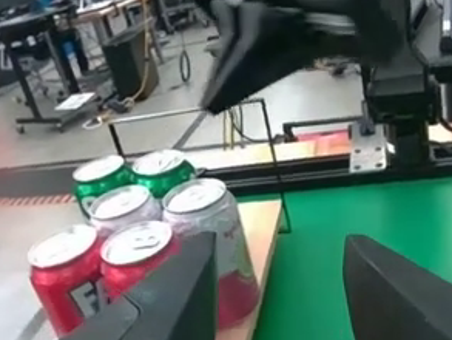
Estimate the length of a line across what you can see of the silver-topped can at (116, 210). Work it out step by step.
Actual size ~ 5.6 cm
Edges: (92, 219), (154, 198)
Apparent size = sqrt((154 - 92)**2 + (219 - 198)**2) = 65 px
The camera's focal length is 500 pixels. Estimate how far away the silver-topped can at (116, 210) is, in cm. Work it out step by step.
Depth = focal length * actual size / apparent size = 500 * 5.6 / 65 = 43.1 cm
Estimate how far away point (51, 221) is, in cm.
275.9
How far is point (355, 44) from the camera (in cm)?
29.0
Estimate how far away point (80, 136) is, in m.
3.931
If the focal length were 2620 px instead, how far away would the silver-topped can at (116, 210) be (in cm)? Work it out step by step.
Depth = focal length * actual size / apparent size = 2620 * 5.6 / 65 = 225.7 cm
